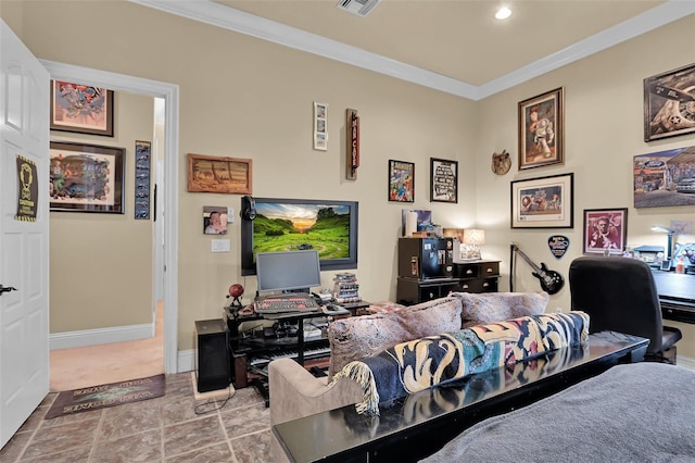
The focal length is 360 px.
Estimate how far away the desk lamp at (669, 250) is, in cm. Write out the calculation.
Opposite edges: (658, 226), (669, 270)
True size ~ 41.1 cm
Apparent size = sqrt((669 - 658)**2 + (270 - 226)**2) = 45 px
Depth = focal length * true size / apparent size = 360 * 41.1 / 45 = 328.8 cm
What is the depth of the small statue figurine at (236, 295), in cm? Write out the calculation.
Opposite edges: (235, 283), (235, 307)
True size ~ 21.0 cm
Apparent size = 307 - 283 = 24 px
Depth = focal length * true size / apparent size = 360 * 21.0 / 24 = 315.0 cm
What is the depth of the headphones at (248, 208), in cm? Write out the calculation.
Opposite edges: (248, 195), (248, 221)
True size ~ 23.7 cm
Apparent size = 221 - 195 = 26 px
Depth = focal length * true size / apparent size = 360 * 23.7 / 26 = 328.2 cm
